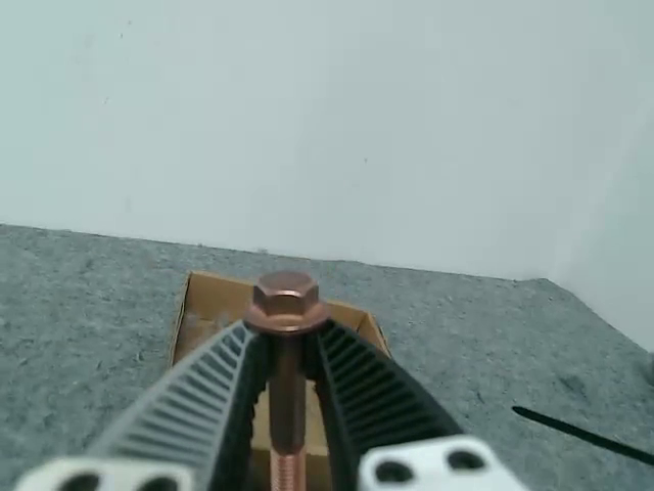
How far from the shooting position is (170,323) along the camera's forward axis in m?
0.37

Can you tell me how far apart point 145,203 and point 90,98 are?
0.11 metres

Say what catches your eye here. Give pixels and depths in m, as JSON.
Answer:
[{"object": "hex-headed copper bolt", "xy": [284, 303], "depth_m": 0.115}]

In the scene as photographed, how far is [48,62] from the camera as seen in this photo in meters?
0.38

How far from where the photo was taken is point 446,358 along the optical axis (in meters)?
0.47

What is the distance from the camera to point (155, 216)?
0.47 meters

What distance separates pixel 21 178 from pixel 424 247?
464mm

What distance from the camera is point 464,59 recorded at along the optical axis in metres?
0.51

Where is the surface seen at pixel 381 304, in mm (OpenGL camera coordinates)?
(63, -63, -526)

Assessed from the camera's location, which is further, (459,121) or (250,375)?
(459,121)

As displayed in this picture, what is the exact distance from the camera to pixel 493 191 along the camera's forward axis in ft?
2.04

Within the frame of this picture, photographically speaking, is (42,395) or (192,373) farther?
(42,395)

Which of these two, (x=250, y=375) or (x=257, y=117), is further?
(x=257, y=117)

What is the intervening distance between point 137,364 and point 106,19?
27.6 cm

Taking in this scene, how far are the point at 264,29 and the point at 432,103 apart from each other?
0.679ft

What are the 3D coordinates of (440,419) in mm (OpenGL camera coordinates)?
(21, -32, -87)

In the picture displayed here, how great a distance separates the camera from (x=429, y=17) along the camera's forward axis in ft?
1.55

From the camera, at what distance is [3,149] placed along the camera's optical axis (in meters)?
0.40
